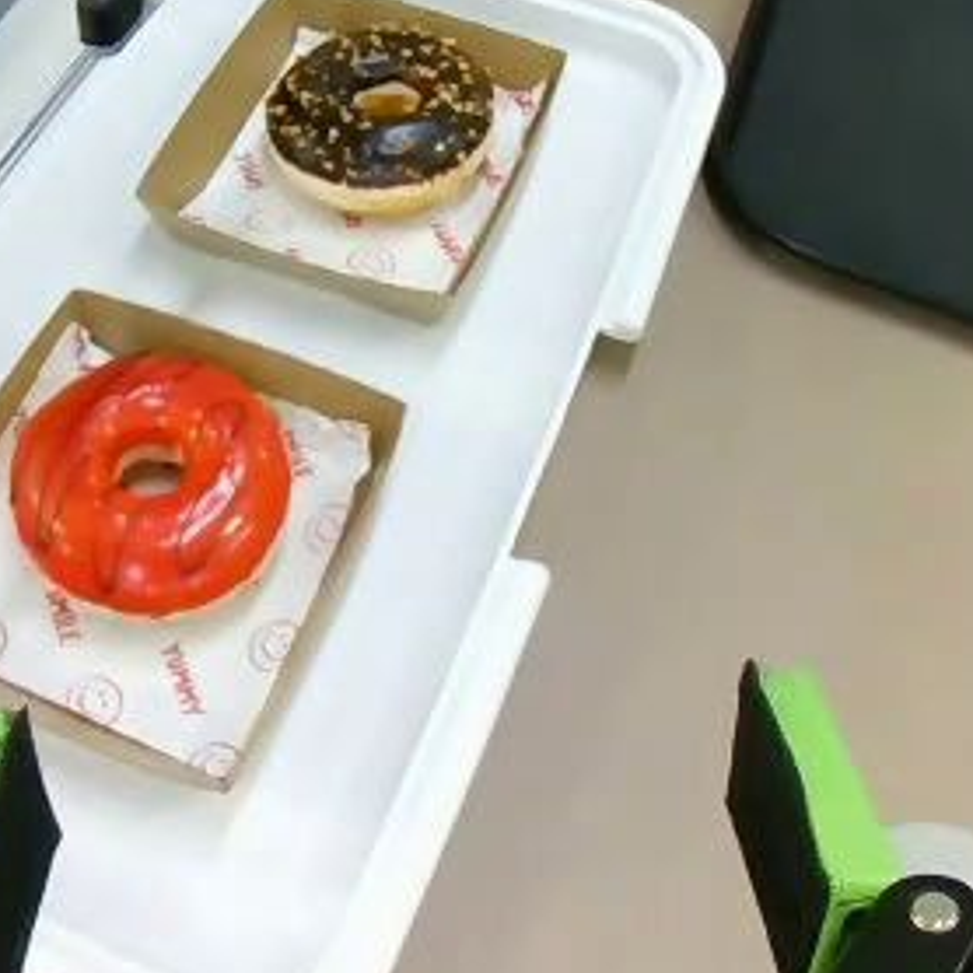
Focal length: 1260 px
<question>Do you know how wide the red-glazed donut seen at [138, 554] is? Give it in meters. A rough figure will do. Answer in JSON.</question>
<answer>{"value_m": 0.09}</answer>
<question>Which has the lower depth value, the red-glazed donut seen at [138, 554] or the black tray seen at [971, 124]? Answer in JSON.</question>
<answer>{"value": "red-glazed donut"}</answer>
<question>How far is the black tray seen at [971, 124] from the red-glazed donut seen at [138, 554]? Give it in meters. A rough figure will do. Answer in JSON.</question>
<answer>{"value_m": 0.43}</answer>
